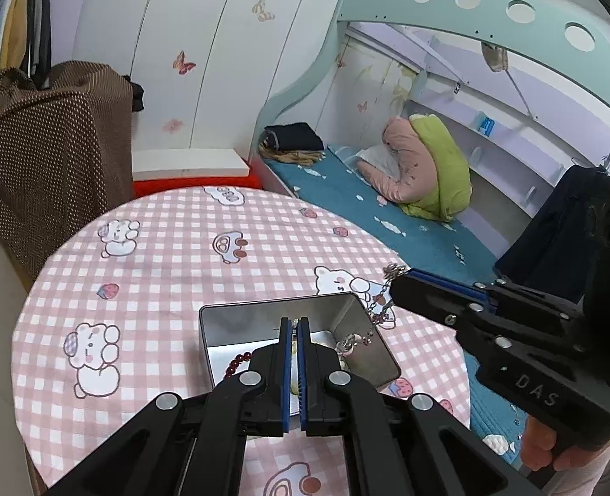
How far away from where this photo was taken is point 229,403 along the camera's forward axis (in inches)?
2.48

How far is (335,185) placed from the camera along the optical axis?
135.7 centimetres

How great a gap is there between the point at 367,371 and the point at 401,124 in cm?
155.0

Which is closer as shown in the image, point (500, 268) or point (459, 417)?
point (459, 417)

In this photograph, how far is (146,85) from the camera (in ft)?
3.217

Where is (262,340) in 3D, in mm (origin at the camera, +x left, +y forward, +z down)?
(41, 249, 91)

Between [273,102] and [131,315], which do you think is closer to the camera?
[131,315]

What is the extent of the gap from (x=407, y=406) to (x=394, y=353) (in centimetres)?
24.9

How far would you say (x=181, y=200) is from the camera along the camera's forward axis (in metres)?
0.395

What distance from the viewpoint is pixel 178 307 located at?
0.249 metres

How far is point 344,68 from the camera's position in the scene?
142.7 cm

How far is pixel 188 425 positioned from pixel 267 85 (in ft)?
5.257

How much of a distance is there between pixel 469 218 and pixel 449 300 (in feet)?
5.938

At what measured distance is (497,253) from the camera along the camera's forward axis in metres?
1.403

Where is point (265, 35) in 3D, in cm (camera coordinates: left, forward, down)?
(19.4, 109.2, -115.3)

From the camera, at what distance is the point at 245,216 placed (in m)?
0.411

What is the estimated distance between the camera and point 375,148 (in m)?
1.532

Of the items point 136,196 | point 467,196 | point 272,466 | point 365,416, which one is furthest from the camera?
point 467,196

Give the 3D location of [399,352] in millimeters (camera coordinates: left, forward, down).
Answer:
(-114, 288, 124)

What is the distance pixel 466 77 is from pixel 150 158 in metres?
2.093

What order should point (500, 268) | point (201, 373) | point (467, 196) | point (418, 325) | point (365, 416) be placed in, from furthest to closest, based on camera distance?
point (467, 196) → point (500, 268) → point (418, 325) → point (201, 373) → point (365, 416)

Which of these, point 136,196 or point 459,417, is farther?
point 136,196

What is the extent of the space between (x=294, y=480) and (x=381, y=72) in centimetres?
206.6
